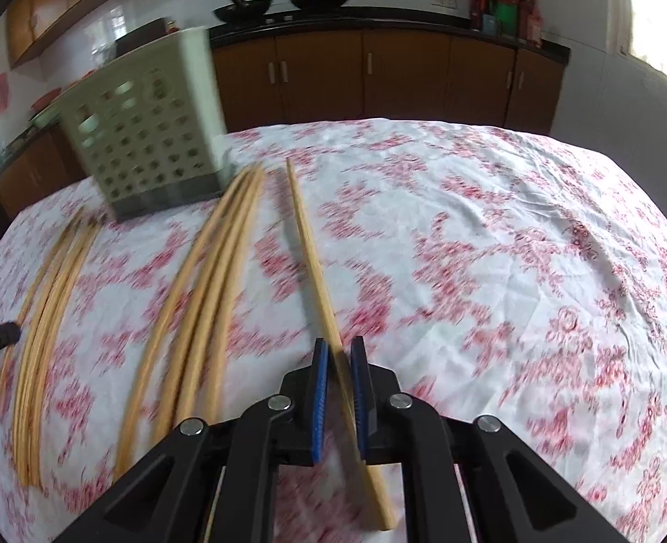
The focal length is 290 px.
**If I'm looking through this camera, how far away is pixel (384,208)?
1: 8.0 in
2: 31.1 in
3: 15.7 in**
1: 8.0 in

**Is it the case that pixel (314,456) lies farther from the camera than the single chopstick @ (313,261)?
1: No
2: Yes**
1: No

**5 in — is the holder @ (146,127) closer than that to the camera?
1: Yes
2: No**
2: No

**Which is the more distant of pixel (394,245) and pixel (414,412)?
1: pixel (394,245)
2: pixel (414,412)**
1: pixel (394,245)

**Which is farther away in this picture, pixel (318,343) or pixel (514,258)?
1: pixel (514,258)
2: pixel (318,343)**
1: pixel (514,258)

**What's the distance from my viewpoint to pixel (127,311)?
1: 3.1 in
2: 1.6 in
3: 6.0 in
4: 11.6 in**
3: 6.0 in

**What is the distance between the single chopstick @ (313,261) and the holder @ (146,127), measured point to point?
1: 9.9 in
2: 6.6 in
3: 15.0 in**
2: 6.6 in

